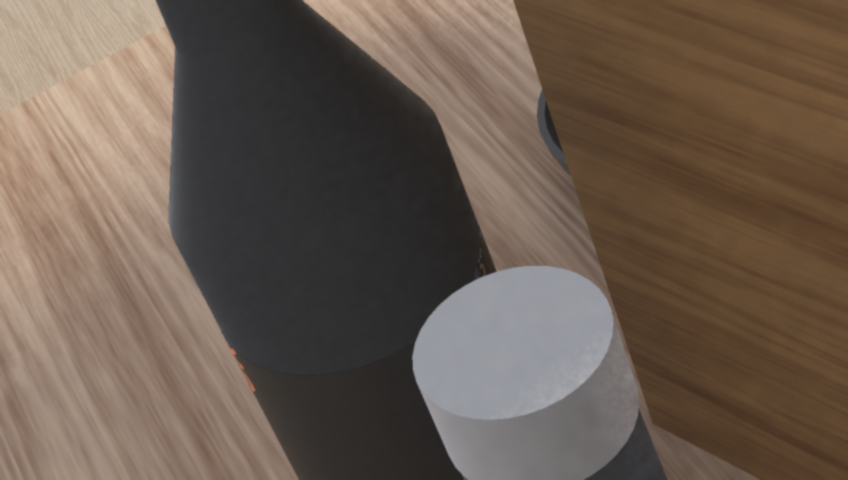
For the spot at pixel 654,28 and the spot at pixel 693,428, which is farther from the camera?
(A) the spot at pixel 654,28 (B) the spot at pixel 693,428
B
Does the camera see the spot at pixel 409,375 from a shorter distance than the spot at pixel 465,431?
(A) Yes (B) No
B
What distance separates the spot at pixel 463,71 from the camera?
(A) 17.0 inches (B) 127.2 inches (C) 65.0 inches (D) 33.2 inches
D
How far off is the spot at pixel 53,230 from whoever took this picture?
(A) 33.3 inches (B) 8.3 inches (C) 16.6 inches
A
